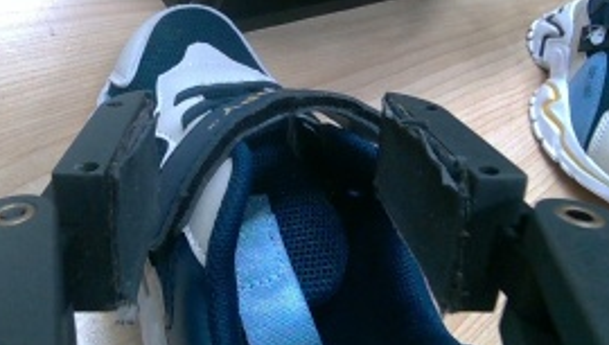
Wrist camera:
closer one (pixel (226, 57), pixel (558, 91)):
pixel (226, 57)
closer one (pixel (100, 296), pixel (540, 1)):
pixel (100, 296)
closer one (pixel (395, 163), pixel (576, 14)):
pixel (395, 163)
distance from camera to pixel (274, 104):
0.13 m
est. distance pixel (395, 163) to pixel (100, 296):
0.06 m
